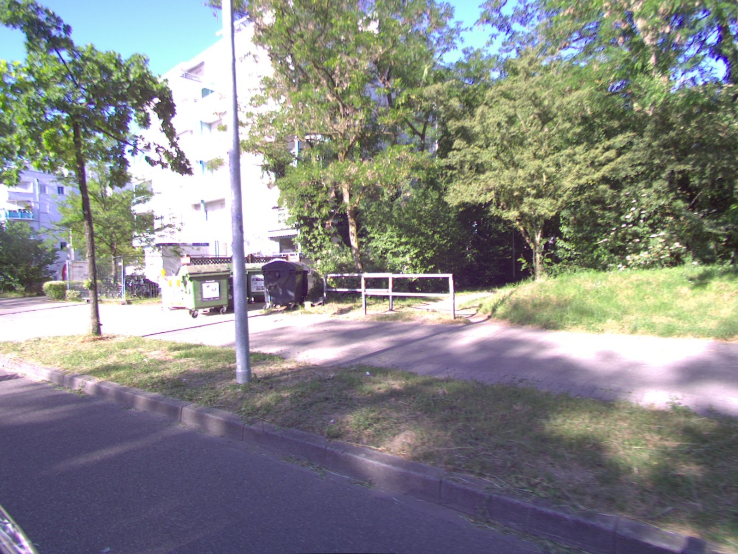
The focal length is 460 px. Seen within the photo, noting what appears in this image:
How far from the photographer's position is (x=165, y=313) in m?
14.4

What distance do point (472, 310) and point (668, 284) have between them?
3.96m

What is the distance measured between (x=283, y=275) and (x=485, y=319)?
581 centimetres

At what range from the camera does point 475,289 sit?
19.8 m

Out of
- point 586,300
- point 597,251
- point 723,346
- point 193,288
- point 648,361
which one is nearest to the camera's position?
point 648,361

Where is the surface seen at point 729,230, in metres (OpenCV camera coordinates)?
(9.23, -1.16, 12.25)

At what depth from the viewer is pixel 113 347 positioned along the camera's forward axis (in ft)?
26.9

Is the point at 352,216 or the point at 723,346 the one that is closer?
the point at 723,346

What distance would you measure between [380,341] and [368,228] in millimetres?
10694

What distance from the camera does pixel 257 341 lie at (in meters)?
8.65

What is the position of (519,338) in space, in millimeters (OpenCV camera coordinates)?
(2502, 1000, 7822)

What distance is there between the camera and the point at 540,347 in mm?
7057

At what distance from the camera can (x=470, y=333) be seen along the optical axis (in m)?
8.36

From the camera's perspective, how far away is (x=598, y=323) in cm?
826

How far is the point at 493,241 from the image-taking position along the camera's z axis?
2214 cm

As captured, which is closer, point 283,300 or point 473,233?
point 283,300

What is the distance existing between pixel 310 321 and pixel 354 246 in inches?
330

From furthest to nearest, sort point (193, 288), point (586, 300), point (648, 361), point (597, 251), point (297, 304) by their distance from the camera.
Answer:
point (597, 251)
point (297, 304)
point (193, 288)
point (586, 300)
point (648, 361)

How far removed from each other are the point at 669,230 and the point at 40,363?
49.6 feet

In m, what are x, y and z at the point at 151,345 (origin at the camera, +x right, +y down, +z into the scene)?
(-4.01, 1.22, 8.30)

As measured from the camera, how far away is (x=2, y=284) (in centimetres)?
3100

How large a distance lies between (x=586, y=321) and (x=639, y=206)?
7433 mm

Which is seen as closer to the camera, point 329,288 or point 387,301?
point 387,301
